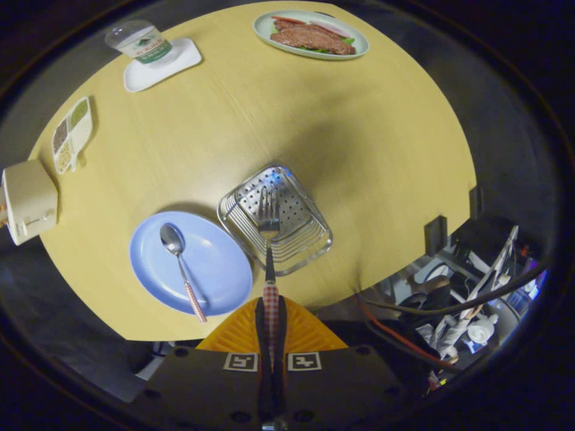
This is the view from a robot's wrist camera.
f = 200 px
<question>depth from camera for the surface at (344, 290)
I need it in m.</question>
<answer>0.332</answer>
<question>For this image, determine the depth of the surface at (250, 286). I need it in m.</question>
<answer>0.275</answer>
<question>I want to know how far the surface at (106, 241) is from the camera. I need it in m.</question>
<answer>0.251</answer>
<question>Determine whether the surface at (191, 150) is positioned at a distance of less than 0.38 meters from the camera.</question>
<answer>yes</answer>
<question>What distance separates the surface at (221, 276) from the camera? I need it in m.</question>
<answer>0.291</answer>
